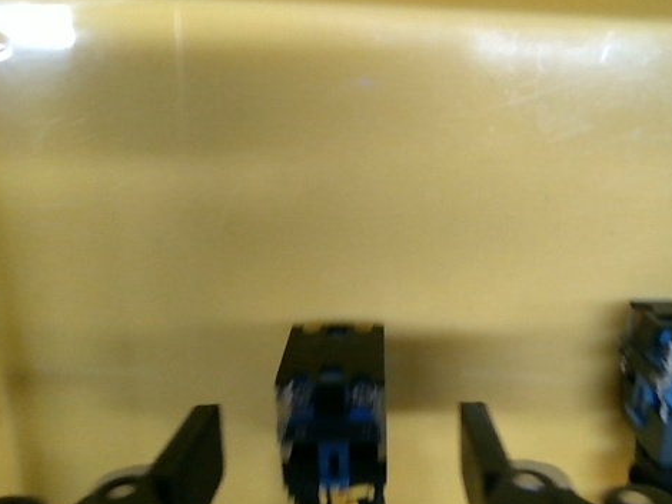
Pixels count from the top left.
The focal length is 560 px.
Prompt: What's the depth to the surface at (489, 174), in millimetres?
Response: Around 157 mm.

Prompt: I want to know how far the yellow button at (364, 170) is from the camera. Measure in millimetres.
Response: No yellow button in view, so I can't say.

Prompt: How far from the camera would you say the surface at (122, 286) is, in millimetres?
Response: Around 181 mm.

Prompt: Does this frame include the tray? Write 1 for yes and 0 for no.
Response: 1

